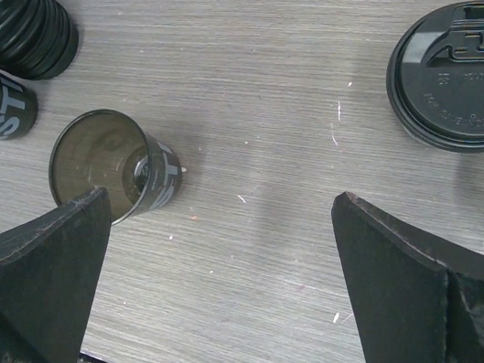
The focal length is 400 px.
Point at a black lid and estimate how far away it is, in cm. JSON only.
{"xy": [474, 69], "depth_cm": 22.1}
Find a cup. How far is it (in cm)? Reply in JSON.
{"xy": [108, 155], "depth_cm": 34.8}
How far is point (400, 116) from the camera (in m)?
0.240
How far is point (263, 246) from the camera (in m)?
0.344
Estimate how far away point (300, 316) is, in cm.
32.7
